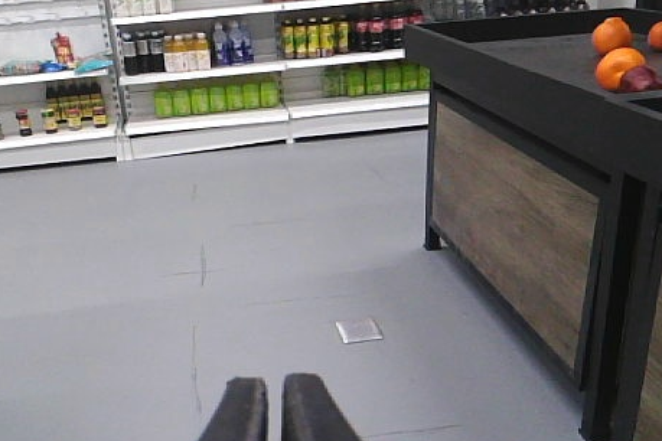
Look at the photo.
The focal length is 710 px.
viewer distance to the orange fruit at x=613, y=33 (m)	1.836
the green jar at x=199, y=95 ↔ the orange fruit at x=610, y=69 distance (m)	2.830
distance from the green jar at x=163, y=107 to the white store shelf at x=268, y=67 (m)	0.638
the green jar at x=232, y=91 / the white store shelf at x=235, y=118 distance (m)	0.180
